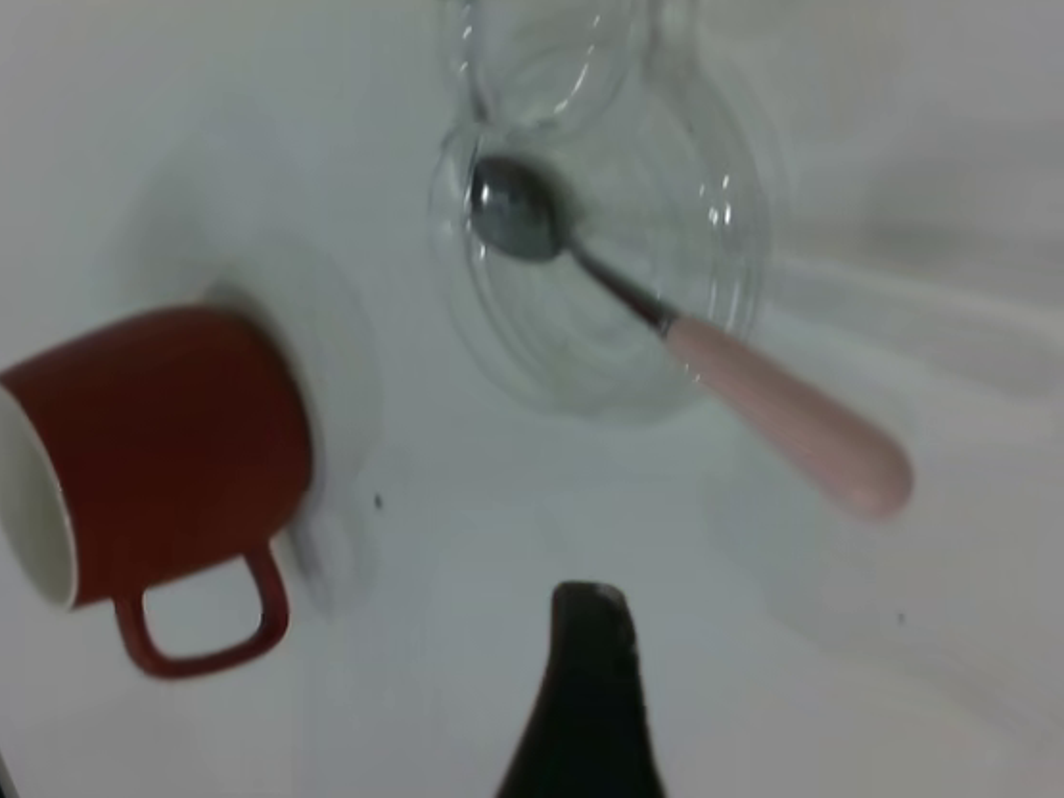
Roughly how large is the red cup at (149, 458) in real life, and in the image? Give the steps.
Real size ≈ 12.1 cm
Edges: (101, 329), (228, 666)
Size in pixels = √((228 − 101)² + (666 − 329)²) = 360 px
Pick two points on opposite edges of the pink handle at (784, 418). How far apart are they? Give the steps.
Real size ≈ 1.1 cm
Edges: (769, 440), (808, 386)
Size in pixels = √((808 − 769)² + (440 − 386)²) = 67 px
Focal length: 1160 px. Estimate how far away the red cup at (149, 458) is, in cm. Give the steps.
Distance from the camera = focal length × real size / size in pixels = 1160 × 12.1 / 360 = 39.0 cm
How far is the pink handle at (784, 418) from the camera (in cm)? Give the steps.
Distance from the camera = focal length × real size / size in pixels = 1160 × 1.1 / 67 = 19.0 cm
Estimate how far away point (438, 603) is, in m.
0.366
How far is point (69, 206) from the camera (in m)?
0.504
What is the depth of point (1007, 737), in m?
0.225
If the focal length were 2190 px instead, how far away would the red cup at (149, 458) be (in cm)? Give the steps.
Distance from the camera = focal length × real size / size in pixels = 2190 × 12.1 / 360 = 73.6 cm
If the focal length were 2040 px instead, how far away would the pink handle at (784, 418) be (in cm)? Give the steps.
Distance from the camera = focal length × real size / size in pixels = 2040 × 1.1 / 67 = 33.5 cm
